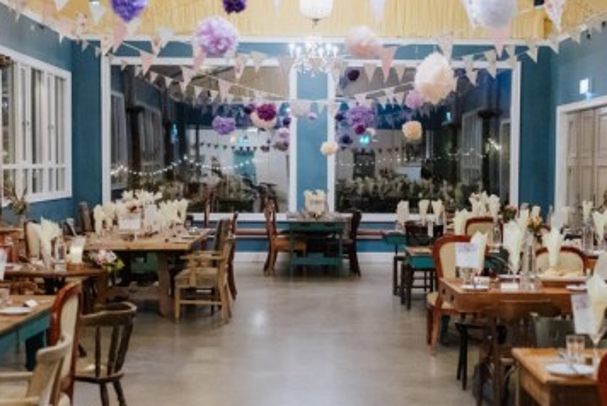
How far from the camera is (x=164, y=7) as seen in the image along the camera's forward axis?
14896 mm

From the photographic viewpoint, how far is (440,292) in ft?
24.3

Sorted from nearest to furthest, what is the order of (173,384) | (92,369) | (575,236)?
(92,369)
(173,384)
(575,236)

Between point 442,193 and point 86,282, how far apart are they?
28.3ft

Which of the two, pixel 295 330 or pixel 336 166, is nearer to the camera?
pixel 295 330

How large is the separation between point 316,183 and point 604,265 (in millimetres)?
9709

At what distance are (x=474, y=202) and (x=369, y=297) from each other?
2.40 meters

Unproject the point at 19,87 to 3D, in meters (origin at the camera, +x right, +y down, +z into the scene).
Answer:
(-3.56, -1.44, 12.51)

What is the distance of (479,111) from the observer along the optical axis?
16.3 meters

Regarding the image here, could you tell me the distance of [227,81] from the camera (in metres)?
15.7

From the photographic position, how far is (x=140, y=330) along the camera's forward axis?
915 cm

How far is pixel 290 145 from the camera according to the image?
52.0ft

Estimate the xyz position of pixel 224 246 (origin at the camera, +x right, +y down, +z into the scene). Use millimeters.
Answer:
(-783, 431, 9746)

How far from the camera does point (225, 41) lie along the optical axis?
9889 mm

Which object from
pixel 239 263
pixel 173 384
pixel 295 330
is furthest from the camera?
pixel 239 263

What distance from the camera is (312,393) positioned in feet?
21.6

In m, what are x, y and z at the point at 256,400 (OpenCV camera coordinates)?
(-0.31, 1.28, 6.39)

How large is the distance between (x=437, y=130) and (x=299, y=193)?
2.69 meters

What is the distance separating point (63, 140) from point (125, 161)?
1354 mm

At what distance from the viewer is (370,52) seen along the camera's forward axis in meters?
11.2

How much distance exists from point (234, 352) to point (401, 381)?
5.41ft

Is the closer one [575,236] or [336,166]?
[575,236]

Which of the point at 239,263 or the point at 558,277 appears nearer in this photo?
the point at 558,277
